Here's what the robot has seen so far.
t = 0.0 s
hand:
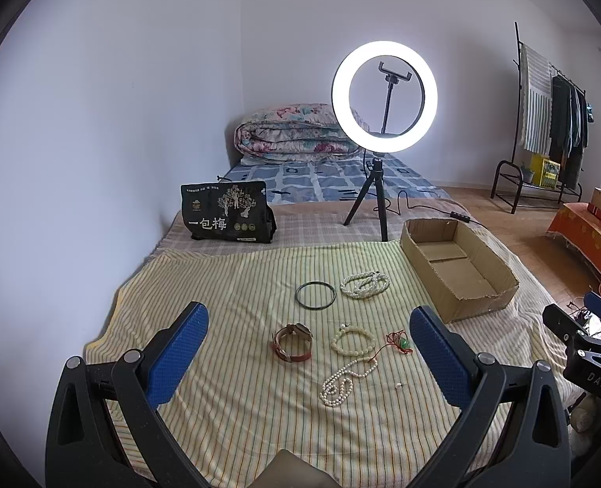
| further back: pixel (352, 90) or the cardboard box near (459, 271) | Pixel (352, 90). |
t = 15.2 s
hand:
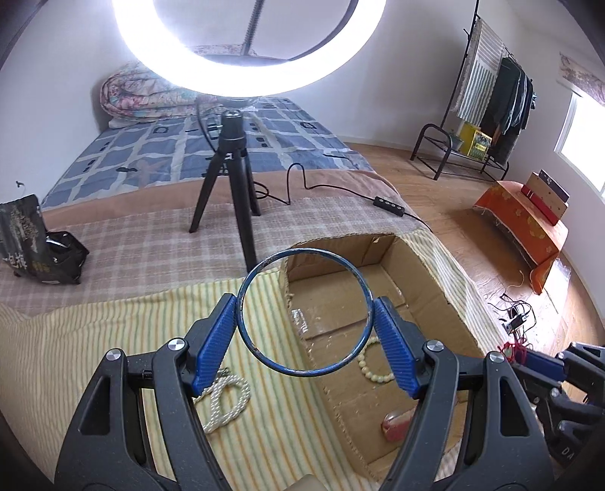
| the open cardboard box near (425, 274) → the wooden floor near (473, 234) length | 119.8cm. |
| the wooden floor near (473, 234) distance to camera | 110.9cm. |
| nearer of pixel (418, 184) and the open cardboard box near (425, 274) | The open cardboard box near (425, 274). |
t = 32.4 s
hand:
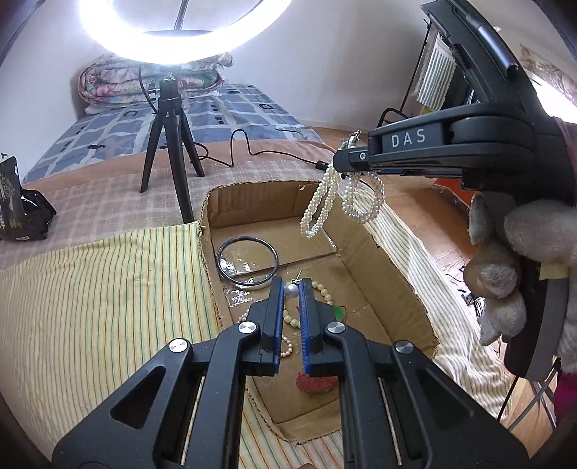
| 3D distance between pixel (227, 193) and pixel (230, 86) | 126.5cm. |
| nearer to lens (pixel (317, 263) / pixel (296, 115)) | Pixel (317, 263). |
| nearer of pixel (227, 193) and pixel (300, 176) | Pixel (227, 193). |
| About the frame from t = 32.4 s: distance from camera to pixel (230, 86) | 115.1cm. |
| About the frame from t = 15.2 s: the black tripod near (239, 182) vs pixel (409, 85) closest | The black tripod near (239, 182). |
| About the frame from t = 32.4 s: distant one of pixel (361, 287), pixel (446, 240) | Pixel (446, 240). |
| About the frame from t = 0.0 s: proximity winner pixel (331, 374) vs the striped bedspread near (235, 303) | Pixel (331, 374). |
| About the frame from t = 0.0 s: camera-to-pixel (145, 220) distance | 52.8cm. |
